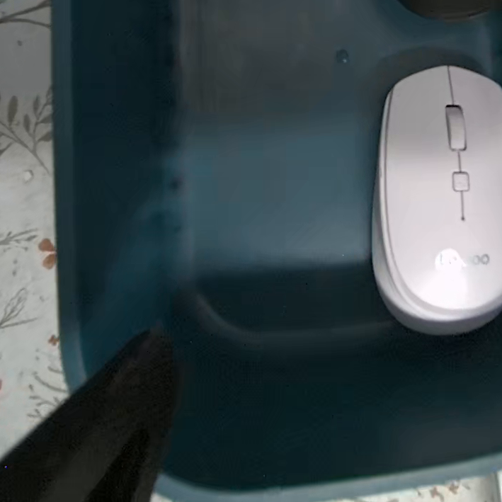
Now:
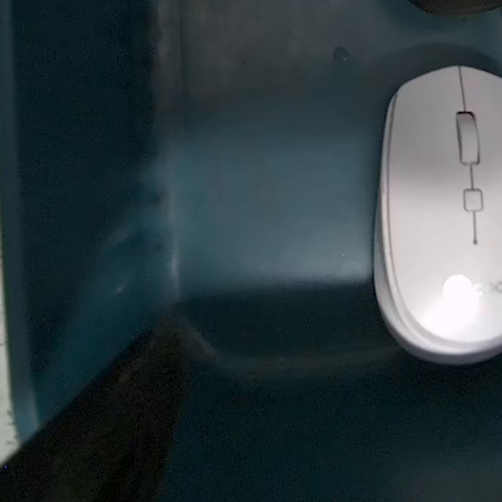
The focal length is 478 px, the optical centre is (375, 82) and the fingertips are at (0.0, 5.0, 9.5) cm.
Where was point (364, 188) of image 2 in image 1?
[363, 175]
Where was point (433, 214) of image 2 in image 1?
[425, 195]
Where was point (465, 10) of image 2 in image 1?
[453, 14]
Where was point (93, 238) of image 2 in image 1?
[125, 218]
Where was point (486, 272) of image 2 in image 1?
[473, 246]
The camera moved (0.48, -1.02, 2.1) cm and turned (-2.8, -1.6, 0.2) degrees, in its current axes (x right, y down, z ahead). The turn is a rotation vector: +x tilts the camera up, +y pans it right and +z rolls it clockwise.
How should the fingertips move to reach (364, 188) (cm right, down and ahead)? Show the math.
In image 1: (363, 175)
Lens distortion: small
Corrected for the turn = (363, 175) rotated by (2.8, 1.6, -0.2) degrees = (377, 151)
Disparity in y = 151 − 188 = -37 px
Pixels from centre = 151 − 82 = 69 px
Depth = (focal length × move down − pixels from centre × move ahead) ÷ disparity = (478 × (-1.02) − 69 × 2.1) ÷ (-37) = (-487.56 − 144.9) ÷ (-37) = -632.46 ÷ (-37) = 17.1 cm
Right of the camera ≈ -0.4 cm
Down from the camera ≈ 3.6 cm
From the fingertips = (right, down, depth) − fingertips = (-0.4, 3.6, 17.1) − (0.0, 5.0, 9.5) = (-0.4, -1.4, 7.6) cm
Between the fingers? no
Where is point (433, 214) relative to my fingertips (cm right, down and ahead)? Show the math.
In image 1: (425, 195)
Lens distortion: small
Corrected for the turn = (425, 195) rotated by (2.8, 1.6, -0.2) degrees = (438, 171)
Disparity in y = 171 − 214 = -43 px
Pixels from centre = 171 − 82 = 89 px
Depth = (focal length × move down − pixels from centre × move ahead) ÷ disparity = (478 × (-1.02) − 89 × 2.1) ÷ (-43) = (-487.56 − 186.9) ÷ (-43) = -674.46 ÷ (-43) = 15.7 cm
Right of the camera ≈ 1.9 cm
Down from the camera ≈ 4.1 cm
From the fingertips = (right, down, depth) − fingertips = (1.9, 4.1, 15.7) − (0.0, 5.0, 9.5) = (1.9, -0.9, 6.2) cm
Between the fingers? no
